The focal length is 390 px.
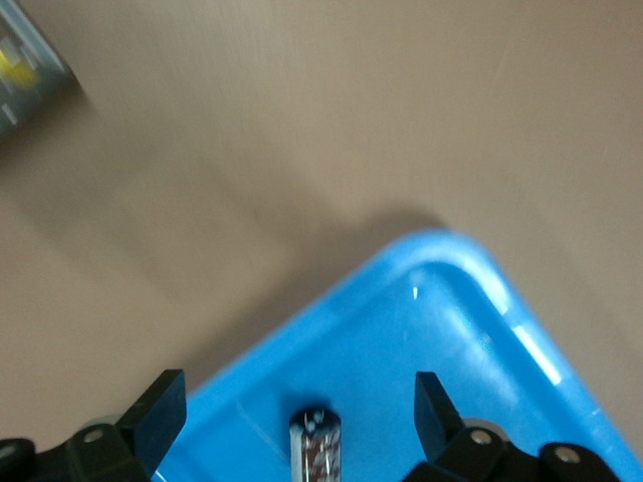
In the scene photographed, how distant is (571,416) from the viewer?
206 millimetres

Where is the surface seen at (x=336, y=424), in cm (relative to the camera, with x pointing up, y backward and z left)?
(-10.4, -22.6, -0.7)

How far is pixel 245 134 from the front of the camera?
0.212 metres

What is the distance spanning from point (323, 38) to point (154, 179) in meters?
0.119

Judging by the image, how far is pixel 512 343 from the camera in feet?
0.679

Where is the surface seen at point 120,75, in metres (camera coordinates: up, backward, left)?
(0.091, -0.207, 0.110)

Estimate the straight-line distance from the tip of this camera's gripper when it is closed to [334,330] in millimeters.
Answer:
66

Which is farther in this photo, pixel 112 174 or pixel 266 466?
pixel 266 466

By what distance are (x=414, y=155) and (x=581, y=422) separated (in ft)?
0.544

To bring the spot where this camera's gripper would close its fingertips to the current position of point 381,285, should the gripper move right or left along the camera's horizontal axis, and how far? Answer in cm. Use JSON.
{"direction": "right", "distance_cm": 3.8}

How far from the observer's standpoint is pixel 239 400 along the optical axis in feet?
0.775

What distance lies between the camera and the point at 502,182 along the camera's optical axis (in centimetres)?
21.4

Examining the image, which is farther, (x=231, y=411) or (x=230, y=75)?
(x=231, y=411)

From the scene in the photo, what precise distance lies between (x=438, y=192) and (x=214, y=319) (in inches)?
5.85

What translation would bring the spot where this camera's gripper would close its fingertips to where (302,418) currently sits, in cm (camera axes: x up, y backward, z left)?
(-4.0, -6.5, 0.3)

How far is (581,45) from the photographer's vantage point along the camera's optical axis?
202 mm

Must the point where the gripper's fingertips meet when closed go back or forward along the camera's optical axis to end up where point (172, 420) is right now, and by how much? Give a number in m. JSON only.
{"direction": "back", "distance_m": 0.026}

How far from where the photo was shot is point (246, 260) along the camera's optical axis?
0.734 ft

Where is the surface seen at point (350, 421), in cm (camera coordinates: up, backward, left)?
(-10.8, -23.8, -1.6)

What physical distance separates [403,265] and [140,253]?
0.149 meters

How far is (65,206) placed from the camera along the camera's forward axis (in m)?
0.219

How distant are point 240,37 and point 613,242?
0.235 m

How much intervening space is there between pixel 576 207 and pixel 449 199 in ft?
0.235

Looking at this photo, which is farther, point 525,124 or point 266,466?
point 266,466

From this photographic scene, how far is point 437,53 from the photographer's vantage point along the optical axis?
0.204 meters
